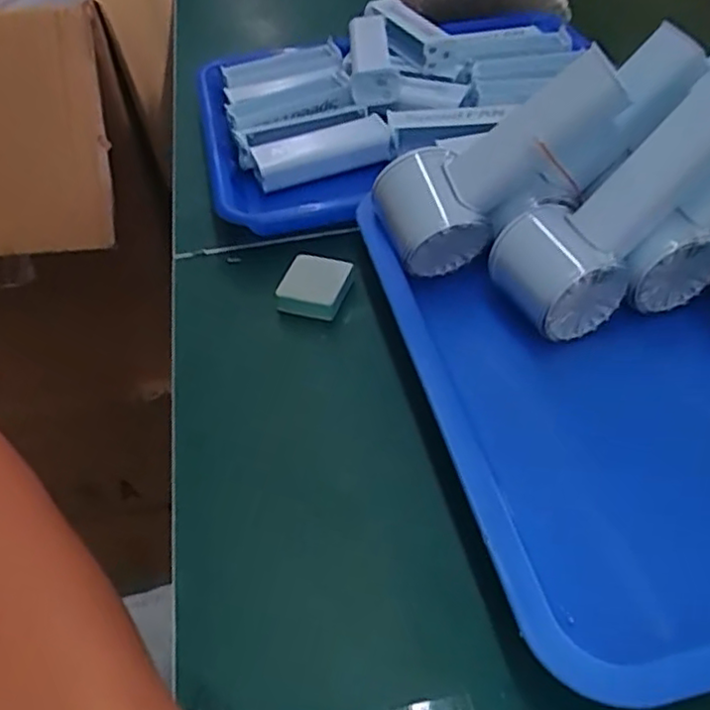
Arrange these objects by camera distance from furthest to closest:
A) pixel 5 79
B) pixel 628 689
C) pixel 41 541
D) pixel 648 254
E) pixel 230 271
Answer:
pixel 5 79 > pixel 230 271 > pixel 648 254 > pixel 41 541 > pixel 628 689

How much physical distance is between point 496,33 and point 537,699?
564mm

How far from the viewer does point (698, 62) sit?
372mm

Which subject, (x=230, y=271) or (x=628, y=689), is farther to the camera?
(x=230, y=271)

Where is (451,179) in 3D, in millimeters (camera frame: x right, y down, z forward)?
(55, -100, 394)

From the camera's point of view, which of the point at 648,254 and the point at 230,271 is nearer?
the point at 648,254

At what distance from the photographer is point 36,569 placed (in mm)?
265

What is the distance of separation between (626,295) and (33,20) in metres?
0.441

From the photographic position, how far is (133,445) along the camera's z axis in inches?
32.47

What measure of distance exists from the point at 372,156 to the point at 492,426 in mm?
214

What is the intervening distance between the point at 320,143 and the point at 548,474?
0.289m

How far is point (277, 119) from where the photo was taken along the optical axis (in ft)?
1.764

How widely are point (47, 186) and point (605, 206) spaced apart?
39.5 cm

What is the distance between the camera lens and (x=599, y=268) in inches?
13.93

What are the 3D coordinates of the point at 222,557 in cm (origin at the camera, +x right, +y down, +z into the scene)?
(-6.2, 9.5, 32.1)

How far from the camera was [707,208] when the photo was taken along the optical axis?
0.361m

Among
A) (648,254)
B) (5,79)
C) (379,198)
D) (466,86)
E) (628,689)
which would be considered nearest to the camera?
(628,689)

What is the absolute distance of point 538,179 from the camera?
0.384m

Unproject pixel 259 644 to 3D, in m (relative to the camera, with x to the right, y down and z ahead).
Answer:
(-0.041, 0.123, 0.292)

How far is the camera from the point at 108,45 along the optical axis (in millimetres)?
536

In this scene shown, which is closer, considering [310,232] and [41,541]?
[41,541]

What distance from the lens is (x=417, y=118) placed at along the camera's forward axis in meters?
0.517

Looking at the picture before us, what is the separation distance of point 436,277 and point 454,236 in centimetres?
4.2
